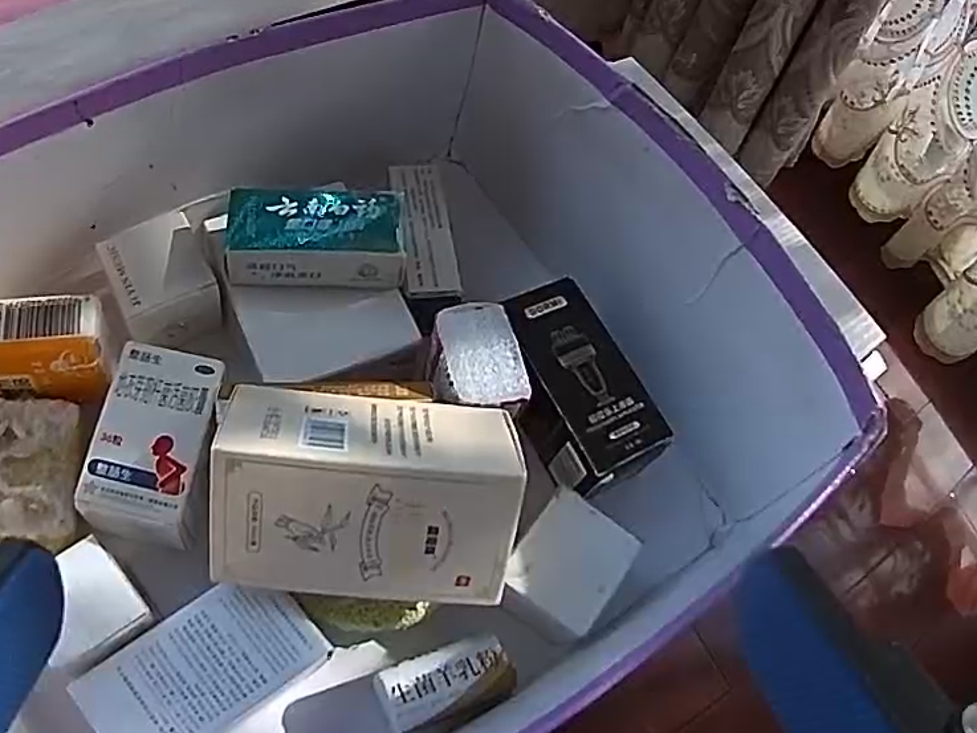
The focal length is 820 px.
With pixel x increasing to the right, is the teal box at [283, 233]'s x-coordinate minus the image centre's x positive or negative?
negative
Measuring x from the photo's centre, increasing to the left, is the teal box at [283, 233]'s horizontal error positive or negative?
positive
